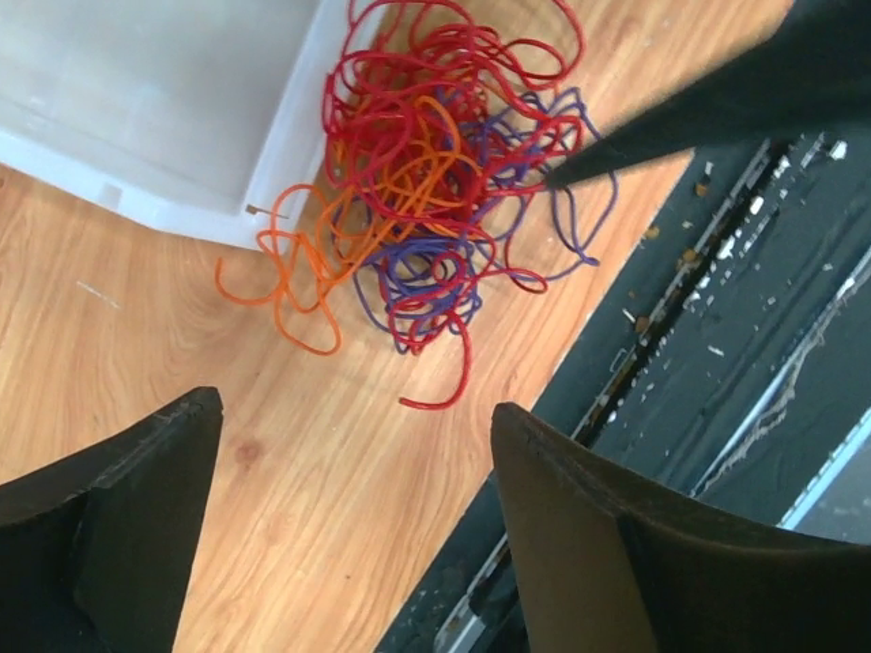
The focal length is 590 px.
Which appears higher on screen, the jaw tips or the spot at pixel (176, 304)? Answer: The spot at pixel (176, 304)
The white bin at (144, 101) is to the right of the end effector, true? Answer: No
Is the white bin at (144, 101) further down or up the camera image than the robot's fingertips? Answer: Up
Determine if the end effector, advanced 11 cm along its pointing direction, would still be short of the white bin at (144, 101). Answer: Yes
